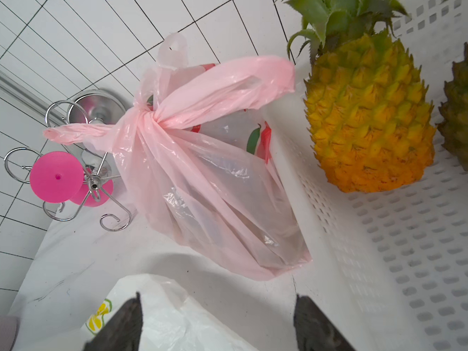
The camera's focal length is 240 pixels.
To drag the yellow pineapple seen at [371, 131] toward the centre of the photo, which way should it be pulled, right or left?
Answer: Left.
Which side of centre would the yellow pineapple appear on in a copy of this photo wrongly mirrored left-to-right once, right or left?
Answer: Left.
